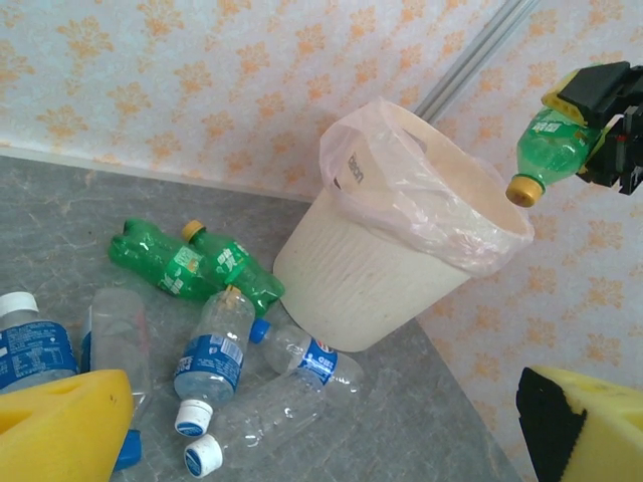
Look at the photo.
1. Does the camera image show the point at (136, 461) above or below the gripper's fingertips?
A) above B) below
B)
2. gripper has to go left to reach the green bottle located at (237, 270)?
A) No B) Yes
B)
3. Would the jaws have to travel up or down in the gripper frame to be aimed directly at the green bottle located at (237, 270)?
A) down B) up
A)
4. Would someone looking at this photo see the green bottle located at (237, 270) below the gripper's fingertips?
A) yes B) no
B)
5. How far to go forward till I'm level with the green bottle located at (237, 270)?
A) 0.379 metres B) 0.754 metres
A)
